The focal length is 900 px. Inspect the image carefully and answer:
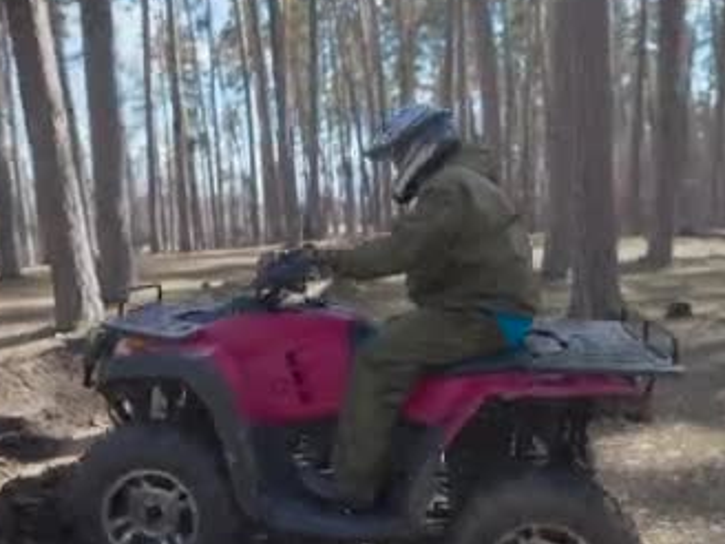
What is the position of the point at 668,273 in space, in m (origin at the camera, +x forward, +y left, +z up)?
(17.81, -5.83, -0.04)

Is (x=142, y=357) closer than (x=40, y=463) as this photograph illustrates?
Yes

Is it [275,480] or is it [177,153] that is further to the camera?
[177,153]

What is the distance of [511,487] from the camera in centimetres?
352

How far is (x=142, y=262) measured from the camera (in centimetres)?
2147

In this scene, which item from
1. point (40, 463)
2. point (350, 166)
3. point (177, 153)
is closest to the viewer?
point (40, 463)

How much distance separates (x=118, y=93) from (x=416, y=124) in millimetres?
10588

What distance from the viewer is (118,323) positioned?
12.5 ft

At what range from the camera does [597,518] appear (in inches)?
136

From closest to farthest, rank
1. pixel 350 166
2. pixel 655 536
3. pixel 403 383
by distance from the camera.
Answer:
pixel 403 383 < pixel 655 536 < pixel 350 166

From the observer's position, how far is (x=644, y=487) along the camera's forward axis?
5891 millimetres

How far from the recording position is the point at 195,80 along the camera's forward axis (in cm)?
4024

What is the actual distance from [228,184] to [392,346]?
48012mm

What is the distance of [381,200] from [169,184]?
14.1 m

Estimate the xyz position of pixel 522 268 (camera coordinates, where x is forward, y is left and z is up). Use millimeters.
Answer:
(3635, -630, 11)

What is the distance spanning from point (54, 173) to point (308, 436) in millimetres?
7296

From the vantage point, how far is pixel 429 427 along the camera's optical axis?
11.6ft

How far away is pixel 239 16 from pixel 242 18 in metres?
1.26

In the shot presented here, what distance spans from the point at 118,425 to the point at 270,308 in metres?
0.90

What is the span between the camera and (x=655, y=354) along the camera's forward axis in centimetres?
363

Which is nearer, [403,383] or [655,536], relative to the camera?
[403,383]

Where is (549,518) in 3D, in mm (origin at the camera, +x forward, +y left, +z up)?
(3464, -709, -942)

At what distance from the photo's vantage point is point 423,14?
3777 cm
